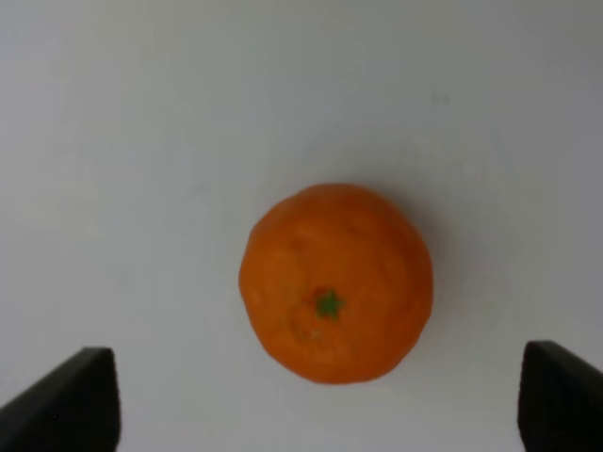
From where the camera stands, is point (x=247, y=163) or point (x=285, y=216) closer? Point (x=285, y=216)
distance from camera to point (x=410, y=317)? 7.7 inches
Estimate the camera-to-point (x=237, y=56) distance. 9.6 inches
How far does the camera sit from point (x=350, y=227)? 7.5 inches
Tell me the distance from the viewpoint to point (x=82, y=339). 10.5 inches
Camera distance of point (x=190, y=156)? 9.9 inches
